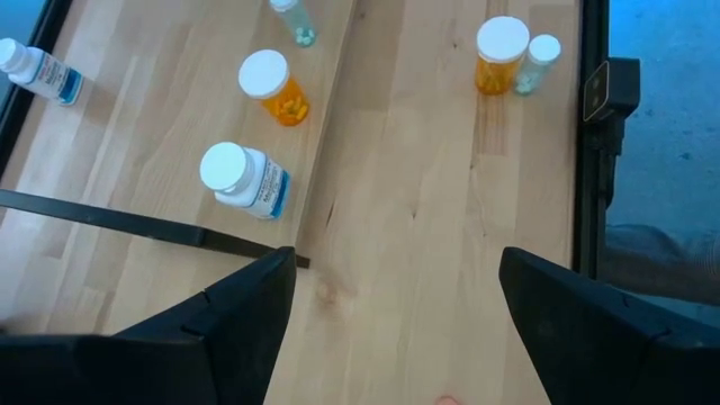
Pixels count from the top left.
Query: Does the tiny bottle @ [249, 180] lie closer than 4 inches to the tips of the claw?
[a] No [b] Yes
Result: a
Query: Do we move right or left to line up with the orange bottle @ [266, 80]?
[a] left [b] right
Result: a
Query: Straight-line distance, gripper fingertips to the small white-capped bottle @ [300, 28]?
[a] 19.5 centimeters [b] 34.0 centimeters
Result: b
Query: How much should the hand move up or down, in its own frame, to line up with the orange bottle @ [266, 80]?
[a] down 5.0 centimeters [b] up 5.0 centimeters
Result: b
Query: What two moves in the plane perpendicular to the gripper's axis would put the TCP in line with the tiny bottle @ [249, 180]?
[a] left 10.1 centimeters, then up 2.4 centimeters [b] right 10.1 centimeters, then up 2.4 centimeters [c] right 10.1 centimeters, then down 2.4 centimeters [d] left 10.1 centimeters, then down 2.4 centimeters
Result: d
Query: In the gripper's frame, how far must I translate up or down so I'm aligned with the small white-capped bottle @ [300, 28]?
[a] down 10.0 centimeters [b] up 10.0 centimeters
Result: b
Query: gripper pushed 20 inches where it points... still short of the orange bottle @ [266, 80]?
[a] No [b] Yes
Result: a
